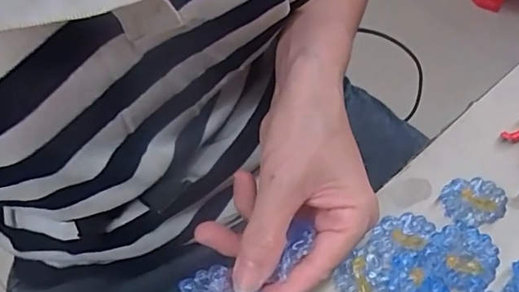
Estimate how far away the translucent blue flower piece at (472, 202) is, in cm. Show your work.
Endpoints: (437, 200), (507, 200)
Physical size: about 4.2 cm
Size in the image = 507 - 437 = 70 px
Focal length: about 500 px
Depth = focal length * physical size / size in the image = 500 * 4.2 / 70 = 30.0 cm
